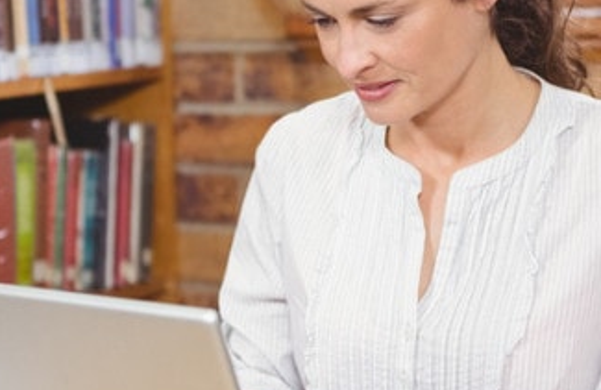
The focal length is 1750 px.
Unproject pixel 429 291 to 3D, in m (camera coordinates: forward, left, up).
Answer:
(1.77, -0.13, -0.10)

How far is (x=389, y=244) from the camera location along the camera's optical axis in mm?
1809

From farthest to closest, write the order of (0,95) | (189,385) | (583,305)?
(0,95) > (583,305) > (189,385)

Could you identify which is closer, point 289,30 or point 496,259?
point 496,259

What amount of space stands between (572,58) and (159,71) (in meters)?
1.22

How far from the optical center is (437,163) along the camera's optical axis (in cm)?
184

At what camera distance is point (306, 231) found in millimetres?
1866

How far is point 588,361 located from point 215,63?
1.41m

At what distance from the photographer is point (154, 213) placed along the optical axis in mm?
3075

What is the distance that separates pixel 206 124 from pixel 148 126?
103 mm

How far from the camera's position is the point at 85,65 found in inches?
113

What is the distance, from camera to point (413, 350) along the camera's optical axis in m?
1.76

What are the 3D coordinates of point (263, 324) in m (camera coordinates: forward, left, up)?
(1.92, 0.04, -0.14)

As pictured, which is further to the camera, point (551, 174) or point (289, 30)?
point (289, 30)

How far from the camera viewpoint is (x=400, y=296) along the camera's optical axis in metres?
1.78

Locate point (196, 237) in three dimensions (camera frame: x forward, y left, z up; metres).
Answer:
(3.07, 0.18, -0.07)

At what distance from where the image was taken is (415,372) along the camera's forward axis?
1766 millimetres

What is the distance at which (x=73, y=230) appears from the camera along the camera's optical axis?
2907 mm

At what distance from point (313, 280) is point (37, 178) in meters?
1.09

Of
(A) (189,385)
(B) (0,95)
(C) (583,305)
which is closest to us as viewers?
(A) (189,385)

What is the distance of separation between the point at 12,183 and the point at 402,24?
119cm

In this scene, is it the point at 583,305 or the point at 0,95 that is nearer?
the point at 583,305

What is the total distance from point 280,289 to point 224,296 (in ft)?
0.23
